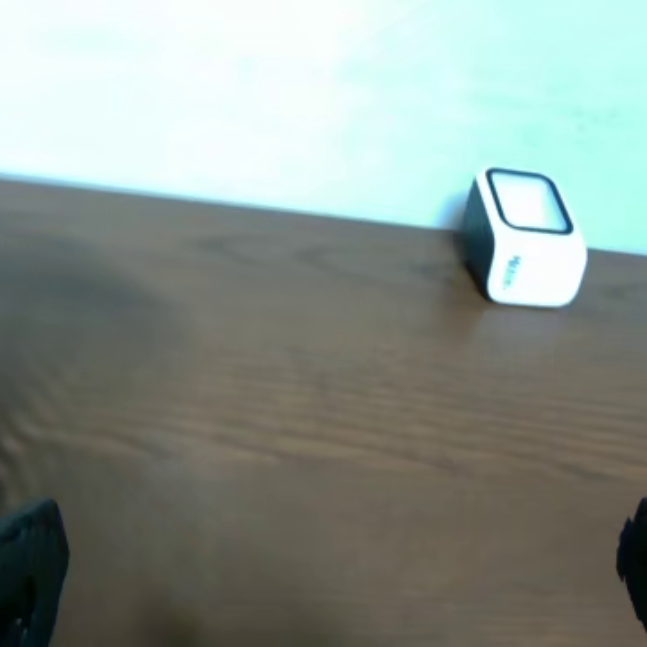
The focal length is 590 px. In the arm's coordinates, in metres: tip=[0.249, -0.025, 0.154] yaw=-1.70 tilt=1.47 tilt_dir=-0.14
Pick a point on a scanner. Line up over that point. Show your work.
Scanner: pixel (529, 261)
Spot straight below the gripper: below the picture
Offset right in the picture ≈ 0.179 m
Offset up in the picture ≈ 0.385 m
Picture right, in the arm's axes = (cos(yaw), sin(yaw)) = (cos(-1.70), sin(-1.70)) = (-0.129, -0.992)
Picture up, in the arm's axes = (-sin(yaw), cos(yaw)) = (0.992, -0.129)
Move = offset right · picture right + offset up · picture up = 0.179 · (-0.129, -0.992) + 0.385 · (0.992, -0.129) = (0.359, -0.227) m
Target = tip + move = (0.249, -0.025) + (0.359, -0.227) = (0.608, -0.252) m
Distance to move = √(0.359² + (-0.227)²) = 0.425 m
Already lined up (within 0.02 m)? 0.425 ≥ 0.02, so no
